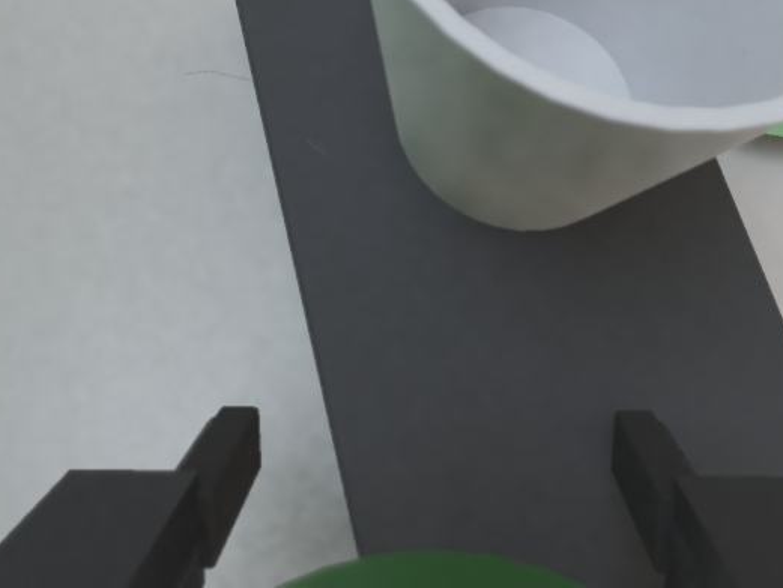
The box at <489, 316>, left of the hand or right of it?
right
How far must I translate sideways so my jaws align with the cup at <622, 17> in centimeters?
right by 4.4 centimetres
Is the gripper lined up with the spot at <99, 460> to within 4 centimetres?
no
